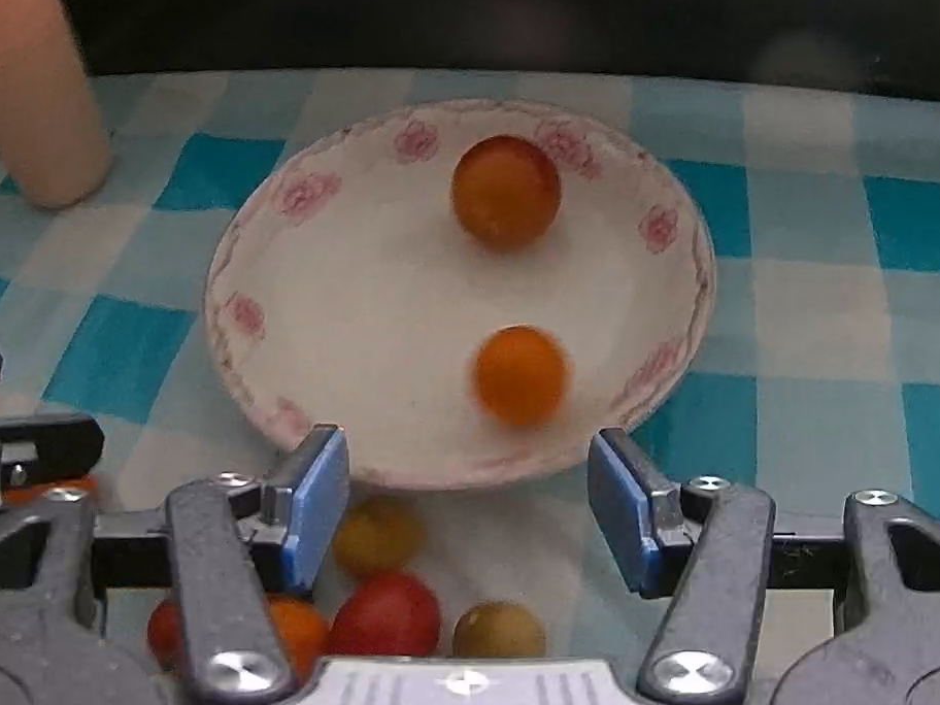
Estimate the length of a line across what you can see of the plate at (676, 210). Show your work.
Physical size ~ 17.9 cm
Edges: (201, 296), (715, 296)
Size in the image = 715 - 201 = 514 px
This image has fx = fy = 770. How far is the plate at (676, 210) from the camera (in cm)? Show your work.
Distance from the camera = focal length * physical size / size in the image = 770 * 17.9 / 514 = 26.8 cm
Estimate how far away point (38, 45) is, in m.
0.30
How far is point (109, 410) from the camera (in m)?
0.28
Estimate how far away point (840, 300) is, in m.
0.28
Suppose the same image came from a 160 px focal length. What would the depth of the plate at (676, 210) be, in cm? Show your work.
Distance from the camera = focal length * physical size / size in the image = 160 * 17.9 / 514 = 5.6 cm
